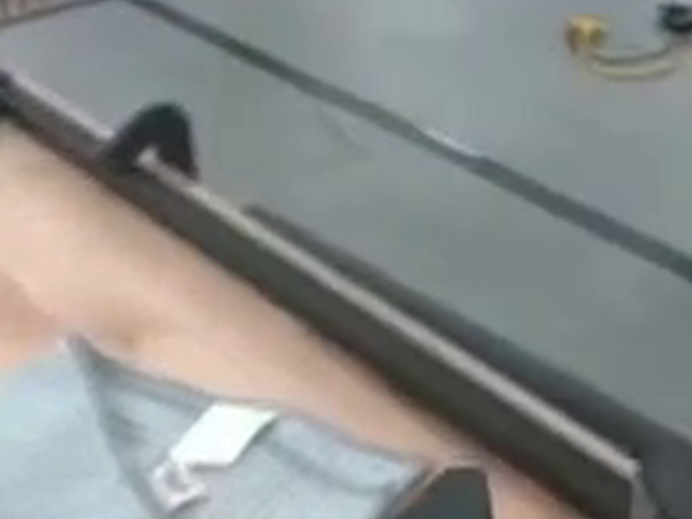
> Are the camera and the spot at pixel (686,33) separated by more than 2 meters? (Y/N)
Y
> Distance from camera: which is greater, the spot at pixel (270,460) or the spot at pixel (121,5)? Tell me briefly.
The spot at pixel (121,5), it's more distant.
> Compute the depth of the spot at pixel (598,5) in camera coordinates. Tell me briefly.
Roughly 3.51 meters.
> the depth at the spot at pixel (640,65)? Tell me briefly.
The camera is 3.13 meters from the spot at pixel (640,65).
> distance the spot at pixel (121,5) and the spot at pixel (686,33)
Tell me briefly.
It's about 1.69 meters.
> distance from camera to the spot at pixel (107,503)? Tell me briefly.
The spot at pixel (107,503) sits about 0.49 meters away.
